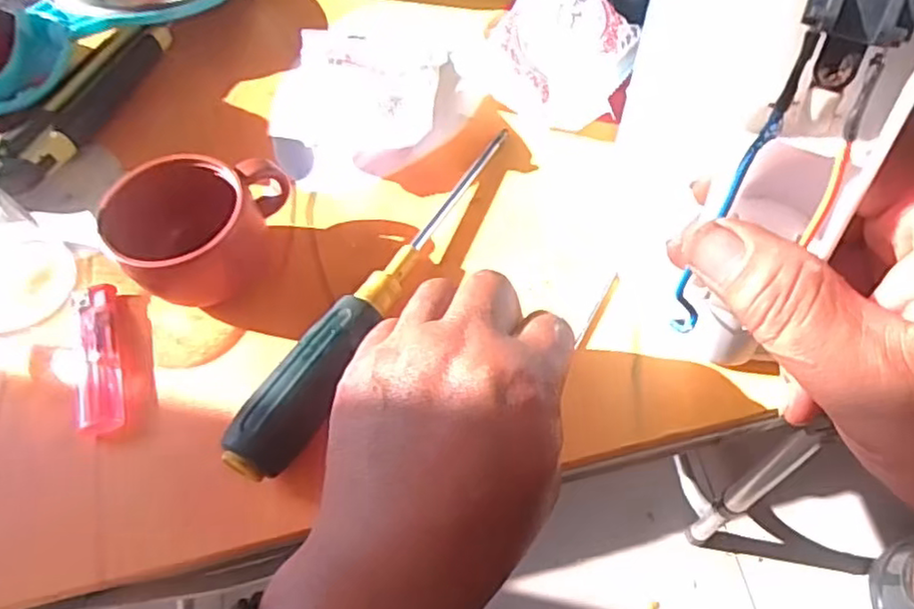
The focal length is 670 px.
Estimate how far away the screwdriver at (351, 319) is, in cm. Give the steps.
Opposite edges: (506, 133), (229, 465)
Real size across the view ≈ 21.1 cm
Apparent size = √((506 − 229)² + (465 − 133)²) = 432 px
Depth = focal length × real size ÷ apparent size = 670 × 21.1 ÷ 432 = 32.7 cm
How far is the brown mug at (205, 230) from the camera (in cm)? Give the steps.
Opposite edges: (99, 205), (286, 203)
Real size across the view ≈ 9.1 cm
Apparent size = √((286 − 99)² + (205 − 203)²) = 187 px
Depth = focal length × real size ÷ apparent size = 670 × 9.1 ÷ 187 = 32.6 cm
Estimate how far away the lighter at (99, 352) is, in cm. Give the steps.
Opposite edges: (101, 284), (101, 438)
Real size across the view ≈ 7.3 cm
Apparent size = 438 − 284 = 154 px
Depth = focal length × real size ÷ apparent size = 670 × 7.3 ÷ 154 = 31.8 cm
